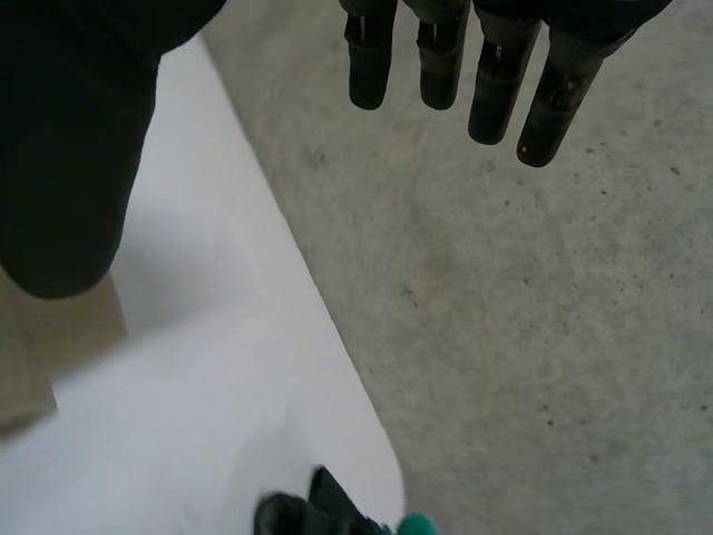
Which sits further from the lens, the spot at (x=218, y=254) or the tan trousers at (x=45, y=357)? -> the spot at (x=218, y=254)
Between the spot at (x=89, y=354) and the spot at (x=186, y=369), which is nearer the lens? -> the spot at (x=89, y=354)
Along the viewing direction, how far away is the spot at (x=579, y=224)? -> 0.520 m
